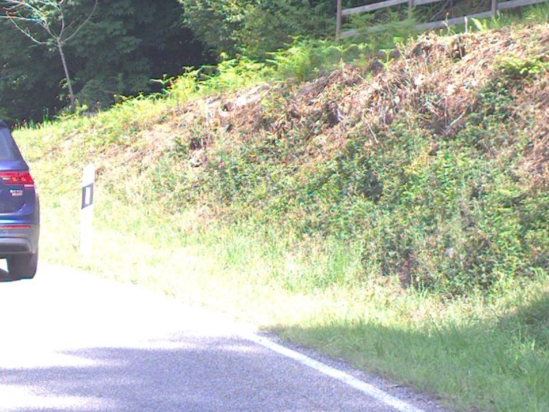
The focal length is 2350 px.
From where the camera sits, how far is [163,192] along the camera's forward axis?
111ft

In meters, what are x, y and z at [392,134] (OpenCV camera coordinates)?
(1.38, -0.83, 27.43)

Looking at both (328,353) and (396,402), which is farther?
(328,353)

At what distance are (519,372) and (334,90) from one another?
18038mm

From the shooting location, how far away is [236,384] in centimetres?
1398

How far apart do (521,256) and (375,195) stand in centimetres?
548

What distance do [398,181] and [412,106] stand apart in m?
1.23

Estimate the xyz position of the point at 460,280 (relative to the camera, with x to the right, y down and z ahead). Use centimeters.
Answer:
(176, 70, 2242)

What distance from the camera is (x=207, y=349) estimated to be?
1609 cm

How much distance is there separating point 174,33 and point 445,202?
30.4 meters

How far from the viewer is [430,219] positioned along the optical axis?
2416 centimetres

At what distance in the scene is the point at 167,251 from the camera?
25993 millimetres

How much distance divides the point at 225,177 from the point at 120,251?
693 centimetres

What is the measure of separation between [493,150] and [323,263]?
7.25 feet

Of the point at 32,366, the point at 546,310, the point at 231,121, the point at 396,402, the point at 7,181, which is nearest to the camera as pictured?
the point at 396,402

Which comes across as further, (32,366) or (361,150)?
(361,150)

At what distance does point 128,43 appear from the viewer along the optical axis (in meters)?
53.3

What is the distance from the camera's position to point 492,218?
2295 cm

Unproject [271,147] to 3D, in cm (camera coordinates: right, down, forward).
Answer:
(-4, -79, 3202)

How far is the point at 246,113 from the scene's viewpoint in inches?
1349

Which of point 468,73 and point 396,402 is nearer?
point 396,402

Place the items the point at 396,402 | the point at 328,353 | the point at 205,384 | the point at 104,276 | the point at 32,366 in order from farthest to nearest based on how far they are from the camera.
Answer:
the point at 104,276, the point at 328,353, the point at 32,366, the point at 205,384, the point at 396,402

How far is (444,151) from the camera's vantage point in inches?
1001
